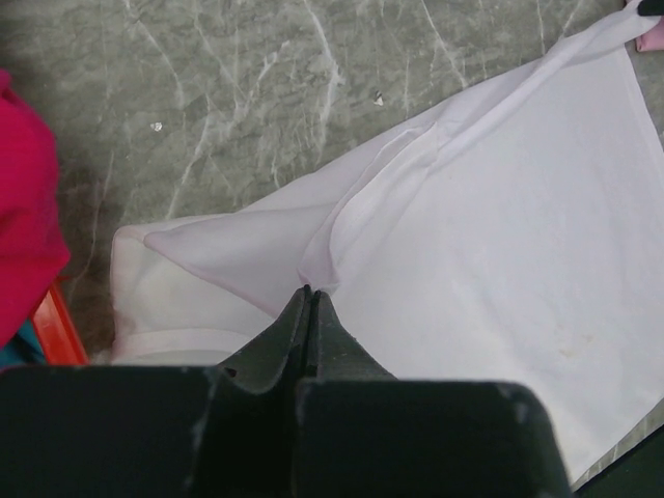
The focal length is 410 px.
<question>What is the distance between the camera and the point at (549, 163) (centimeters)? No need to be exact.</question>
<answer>40 cm.</answer>
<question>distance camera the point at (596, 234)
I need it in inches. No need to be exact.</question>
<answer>17 in.</answer>
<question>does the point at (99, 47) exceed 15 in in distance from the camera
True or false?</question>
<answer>False.</answer>
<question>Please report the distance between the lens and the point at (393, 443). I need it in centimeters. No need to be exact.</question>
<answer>3 cm.</answer>
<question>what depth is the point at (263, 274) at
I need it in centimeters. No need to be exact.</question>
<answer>30 cm.</answer>
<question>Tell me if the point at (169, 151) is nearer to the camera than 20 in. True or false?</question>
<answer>True.</answer>
